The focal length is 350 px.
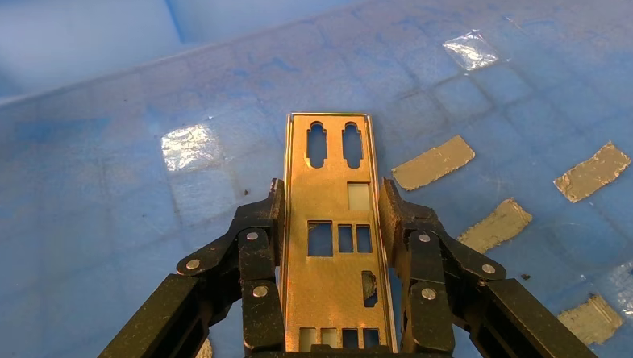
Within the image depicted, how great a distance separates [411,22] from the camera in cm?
27.3

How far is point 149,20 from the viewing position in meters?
0.249

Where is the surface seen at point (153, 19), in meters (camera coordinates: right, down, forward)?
(-0.116, -0.113, 0.250)

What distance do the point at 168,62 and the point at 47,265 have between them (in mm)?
160

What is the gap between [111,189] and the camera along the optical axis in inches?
8.05

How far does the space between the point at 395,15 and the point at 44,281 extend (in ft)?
0.952

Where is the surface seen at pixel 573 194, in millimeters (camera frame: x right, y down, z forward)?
(137, 8, 185)

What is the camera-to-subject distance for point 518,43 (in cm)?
25.4

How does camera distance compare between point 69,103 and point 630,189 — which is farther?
point 69,103

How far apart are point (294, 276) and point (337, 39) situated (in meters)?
0.187

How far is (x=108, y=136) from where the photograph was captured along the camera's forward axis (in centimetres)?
22.8

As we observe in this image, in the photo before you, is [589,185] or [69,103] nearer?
[589,185]

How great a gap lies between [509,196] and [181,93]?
0.217m

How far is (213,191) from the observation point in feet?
0.653

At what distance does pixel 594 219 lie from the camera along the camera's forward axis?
17.7cm

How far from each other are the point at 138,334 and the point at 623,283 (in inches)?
7.83

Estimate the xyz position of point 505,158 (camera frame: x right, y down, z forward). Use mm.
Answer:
(108, -12, 200)

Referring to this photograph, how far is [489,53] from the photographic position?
0.250 meters

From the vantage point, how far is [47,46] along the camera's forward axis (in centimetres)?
24.0

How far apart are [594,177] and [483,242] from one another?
7.9 cm
